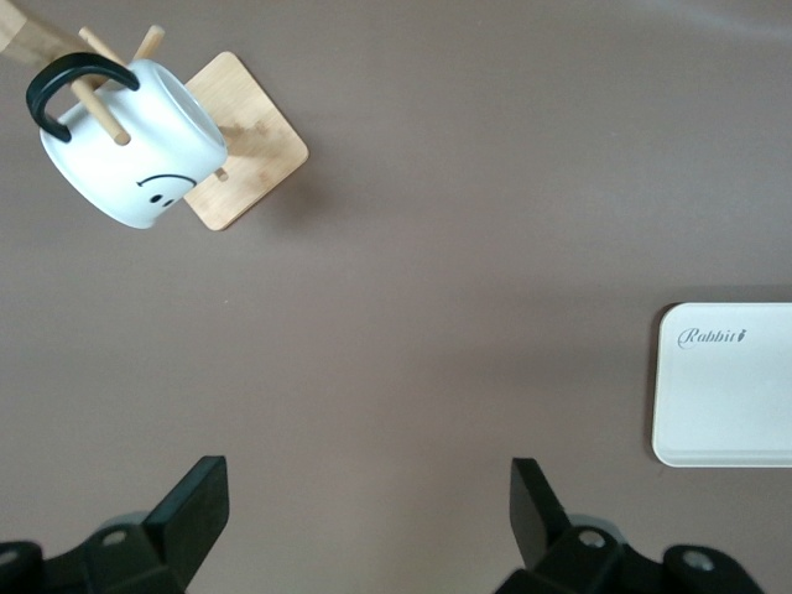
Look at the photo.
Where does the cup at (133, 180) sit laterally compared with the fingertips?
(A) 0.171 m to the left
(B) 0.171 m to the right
(A) 0.171 m to the left
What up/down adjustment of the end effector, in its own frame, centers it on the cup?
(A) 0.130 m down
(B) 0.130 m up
(B) 0.130 m up
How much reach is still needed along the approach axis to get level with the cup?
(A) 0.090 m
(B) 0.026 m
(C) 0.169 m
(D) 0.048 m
(C) 0.169 m
